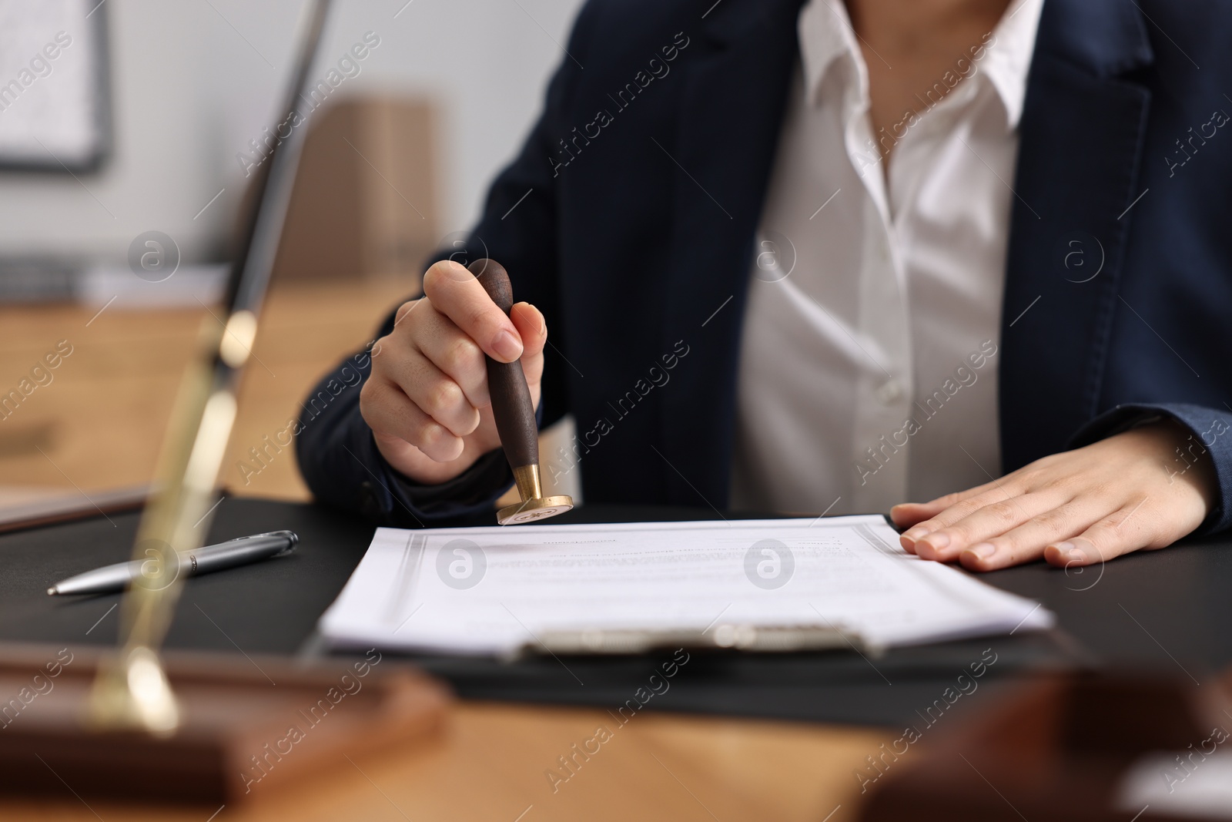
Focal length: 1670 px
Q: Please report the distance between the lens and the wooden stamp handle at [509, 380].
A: 65 centimetres
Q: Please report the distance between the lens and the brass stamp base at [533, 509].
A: 61 centimetres
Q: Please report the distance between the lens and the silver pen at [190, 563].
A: 59 centimetres
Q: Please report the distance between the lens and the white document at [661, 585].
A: 54 centimetres
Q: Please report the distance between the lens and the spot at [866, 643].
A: 47 centimetres
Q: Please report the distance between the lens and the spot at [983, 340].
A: 83 centimetres
